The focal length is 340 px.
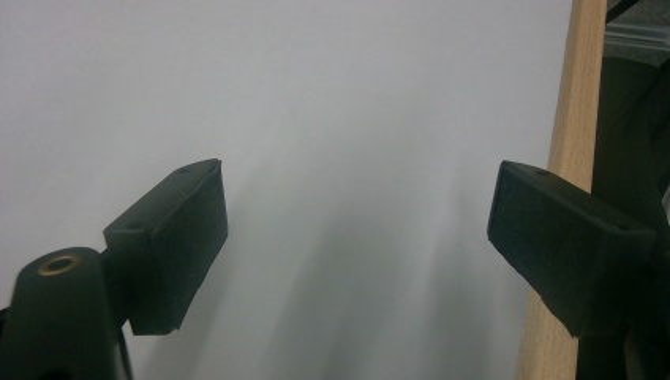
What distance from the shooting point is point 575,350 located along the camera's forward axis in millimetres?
108

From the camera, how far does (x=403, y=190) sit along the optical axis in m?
0.14

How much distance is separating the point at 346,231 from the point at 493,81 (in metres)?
0.10

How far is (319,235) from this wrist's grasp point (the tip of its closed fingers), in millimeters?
34

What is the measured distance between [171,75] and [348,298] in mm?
157

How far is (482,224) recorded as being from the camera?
125 mm

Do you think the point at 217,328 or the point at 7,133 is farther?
the point at 7,133

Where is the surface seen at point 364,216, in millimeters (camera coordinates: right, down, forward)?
(11, 10, 133)

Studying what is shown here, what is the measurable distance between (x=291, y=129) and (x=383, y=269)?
0.253 feet

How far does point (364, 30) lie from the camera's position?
0.610 feet

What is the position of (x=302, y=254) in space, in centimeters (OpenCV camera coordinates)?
(-1.2, 2.4, 12.9)

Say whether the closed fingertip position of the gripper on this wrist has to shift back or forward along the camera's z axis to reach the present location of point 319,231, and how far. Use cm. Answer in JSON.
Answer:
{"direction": "forward", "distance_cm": 2.4}

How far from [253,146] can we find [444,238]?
0.301 ft

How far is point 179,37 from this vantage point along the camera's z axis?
20.7cm

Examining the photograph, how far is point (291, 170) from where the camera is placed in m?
0.15

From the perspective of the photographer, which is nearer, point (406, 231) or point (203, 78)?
point (406, 231)

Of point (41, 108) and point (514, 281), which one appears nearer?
point (514, 281)

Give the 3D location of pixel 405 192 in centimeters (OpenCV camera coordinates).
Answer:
(2.8, 0.1, 13.6)

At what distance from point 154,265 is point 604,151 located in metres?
0.18

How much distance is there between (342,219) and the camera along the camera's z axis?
13.3 centimetres

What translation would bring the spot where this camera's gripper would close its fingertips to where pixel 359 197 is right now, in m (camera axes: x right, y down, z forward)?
(0.005, 0.007, 0.029)

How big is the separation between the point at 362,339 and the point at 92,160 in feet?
0.50

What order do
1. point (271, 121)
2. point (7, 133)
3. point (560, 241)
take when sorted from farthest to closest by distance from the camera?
1. point (7, 133)
2. point (271, 121)
3. point (560, 241)

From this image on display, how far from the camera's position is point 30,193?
162 mm

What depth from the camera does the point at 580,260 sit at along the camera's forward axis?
69mm

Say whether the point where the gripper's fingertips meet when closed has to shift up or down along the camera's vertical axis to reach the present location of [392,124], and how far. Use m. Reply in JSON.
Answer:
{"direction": "up", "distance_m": 0.025}

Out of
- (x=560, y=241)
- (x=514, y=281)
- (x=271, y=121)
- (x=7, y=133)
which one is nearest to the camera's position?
(x=560, y=241)
